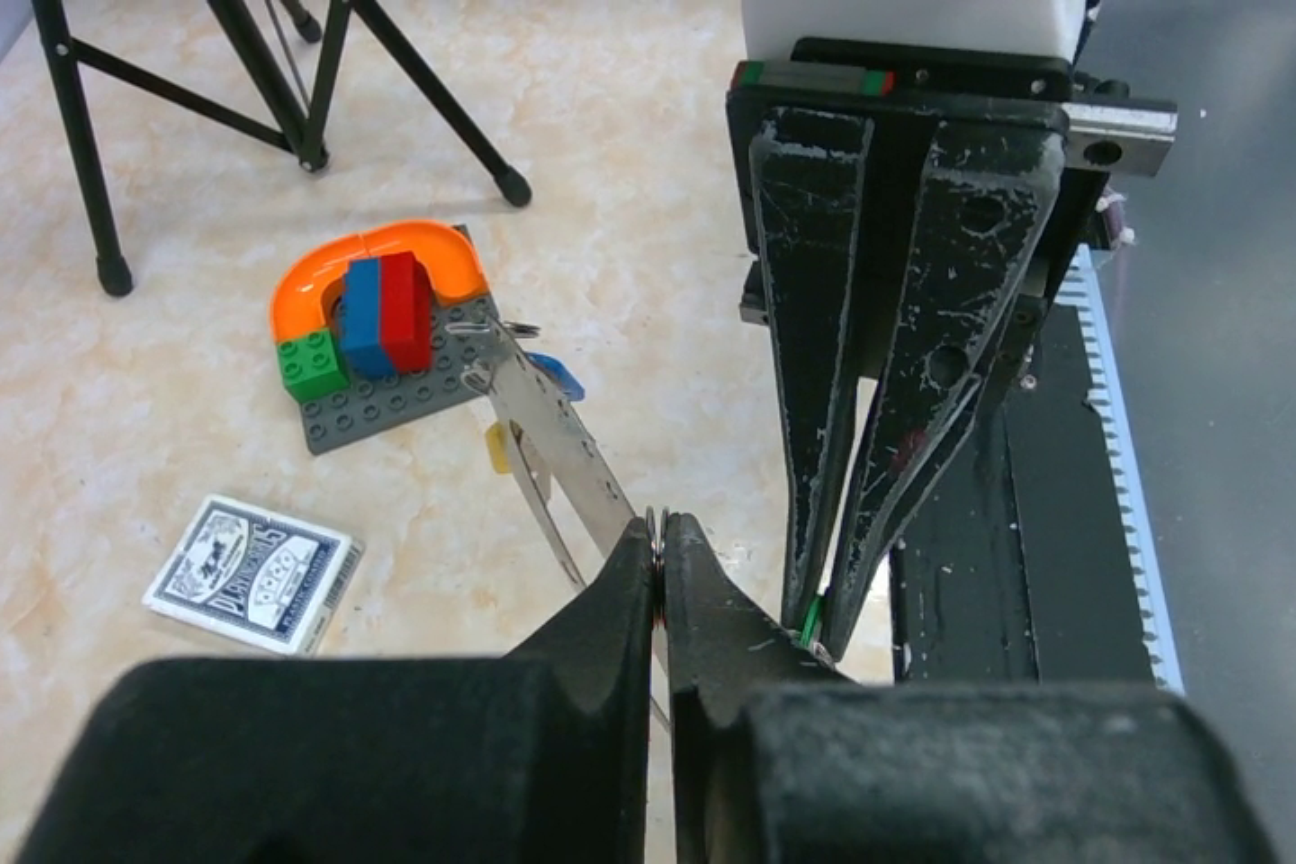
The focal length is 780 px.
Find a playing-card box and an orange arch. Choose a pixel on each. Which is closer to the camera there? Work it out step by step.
Playing-card box: pixel (251, 580), depth ≈ 39.2 cm
Orange arch: pixel (310, 288), depth ≈ 46.7 cm
Comparison: 39.2 < 46.7
Closer to the camera: playing-card box
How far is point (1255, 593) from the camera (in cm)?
38.0
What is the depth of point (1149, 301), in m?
0.464
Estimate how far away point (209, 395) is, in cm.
47.0
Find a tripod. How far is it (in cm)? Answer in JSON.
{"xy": [294, 135], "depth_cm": 51.9}
